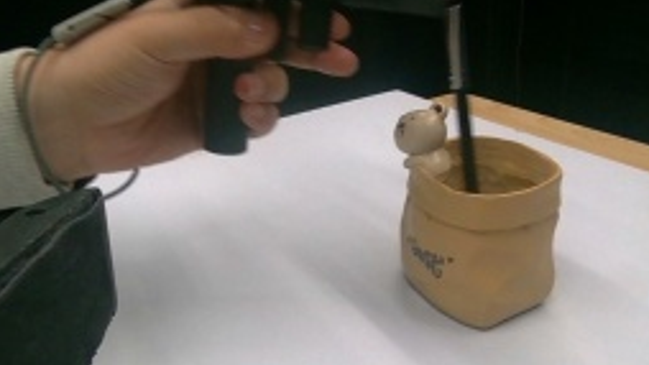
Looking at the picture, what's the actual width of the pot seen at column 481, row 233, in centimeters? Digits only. 7.7
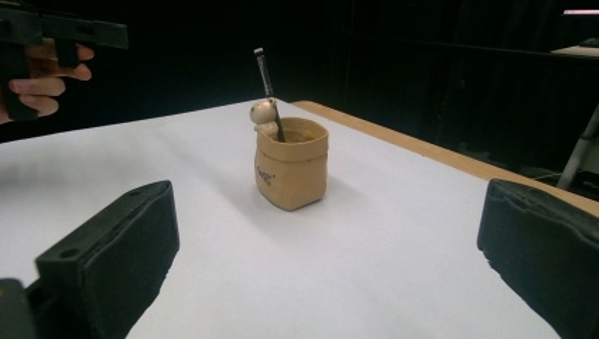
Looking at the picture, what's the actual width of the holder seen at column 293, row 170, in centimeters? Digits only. 7.6
